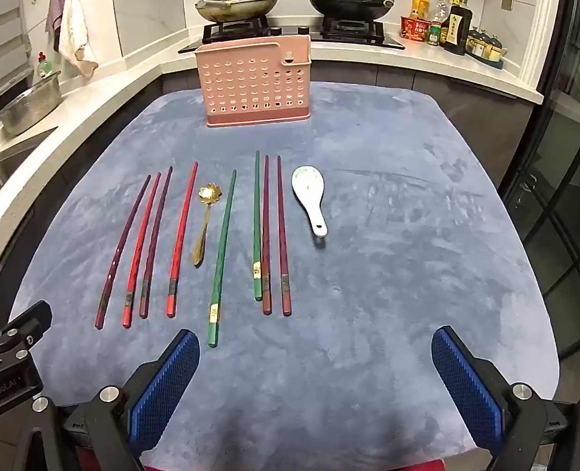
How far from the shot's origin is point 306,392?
0.200 m

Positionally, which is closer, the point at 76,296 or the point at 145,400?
the point at 145,400

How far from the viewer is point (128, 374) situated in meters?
0.213

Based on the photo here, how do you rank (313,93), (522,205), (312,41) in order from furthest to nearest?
(522,205), (312,41), (313,93)

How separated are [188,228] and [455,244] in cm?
30.6

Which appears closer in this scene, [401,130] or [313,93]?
[401,130]

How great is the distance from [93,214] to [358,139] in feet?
1.391

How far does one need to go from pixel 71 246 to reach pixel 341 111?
502 mm

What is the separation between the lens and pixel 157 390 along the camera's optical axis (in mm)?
74

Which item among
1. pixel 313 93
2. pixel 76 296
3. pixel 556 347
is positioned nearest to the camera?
pixel 556 347

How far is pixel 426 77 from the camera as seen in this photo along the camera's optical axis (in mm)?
735

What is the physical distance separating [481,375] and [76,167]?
0.695 metres

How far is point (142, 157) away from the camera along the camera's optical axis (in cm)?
44.0

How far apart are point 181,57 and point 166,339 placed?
0.863 meters

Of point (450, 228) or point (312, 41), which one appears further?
point (312, 41)

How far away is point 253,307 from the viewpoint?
0.254 meters

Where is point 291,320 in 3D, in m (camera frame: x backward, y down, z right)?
(-0.244, 0.074, 0.001)

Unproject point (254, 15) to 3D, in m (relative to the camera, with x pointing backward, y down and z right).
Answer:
(-0.830, -0.811, -0.153)

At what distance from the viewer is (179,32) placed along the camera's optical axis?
3.340ft

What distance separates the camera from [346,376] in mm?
207

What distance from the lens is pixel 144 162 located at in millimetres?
427

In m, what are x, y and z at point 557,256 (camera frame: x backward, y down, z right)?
(-0.720, 0.060, 0.979)

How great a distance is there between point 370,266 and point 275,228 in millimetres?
110
